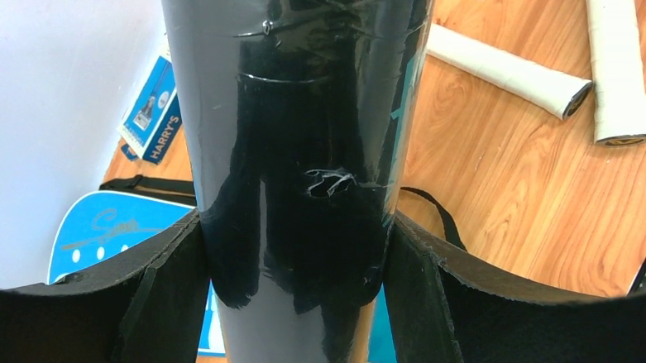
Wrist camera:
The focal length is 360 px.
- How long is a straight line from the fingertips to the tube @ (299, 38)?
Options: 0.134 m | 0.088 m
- 0.088 m
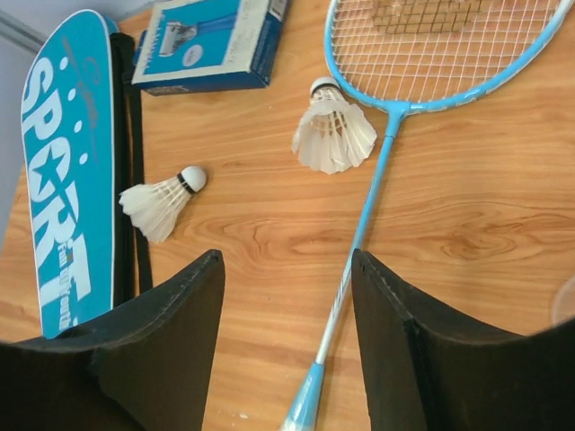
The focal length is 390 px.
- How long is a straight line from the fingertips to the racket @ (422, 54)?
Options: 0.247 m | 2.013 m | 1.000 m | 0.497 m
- 0.247 m
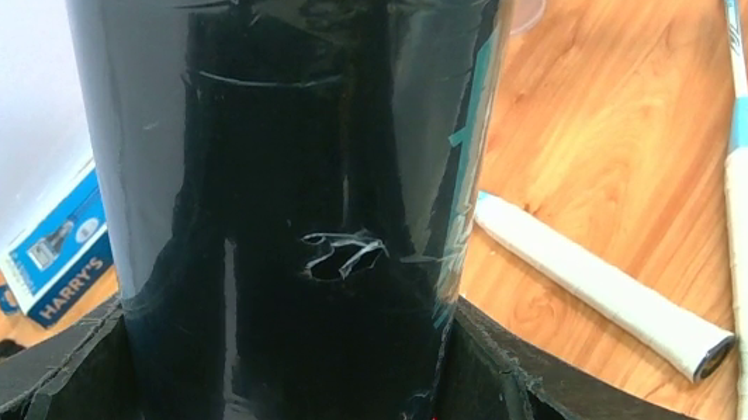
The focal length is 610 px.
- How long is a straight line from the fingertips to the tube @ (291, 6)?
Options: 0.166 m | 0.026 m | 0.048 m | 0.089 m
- 0.089 m
